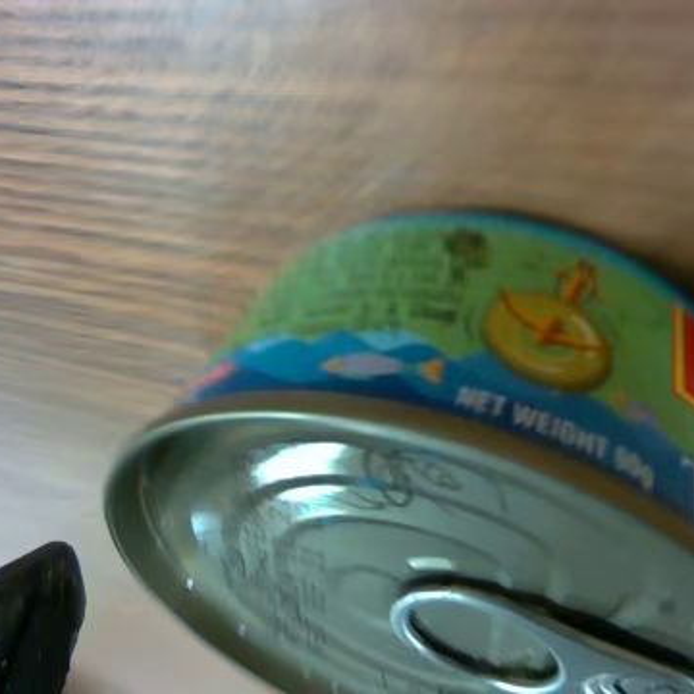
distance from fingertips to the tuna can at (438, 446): 5.1cm
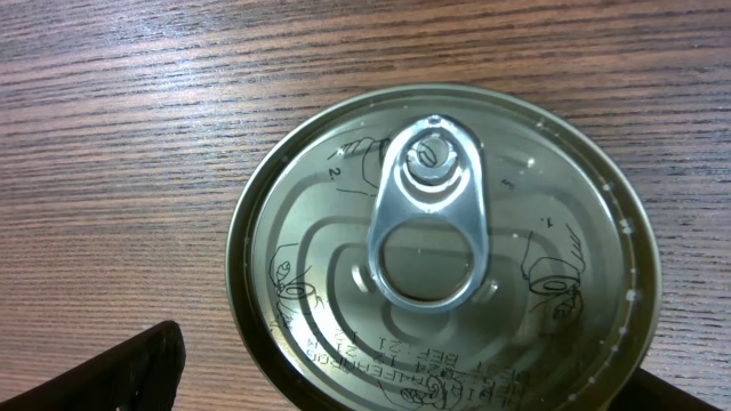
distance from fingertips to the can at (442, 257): 3.7cm
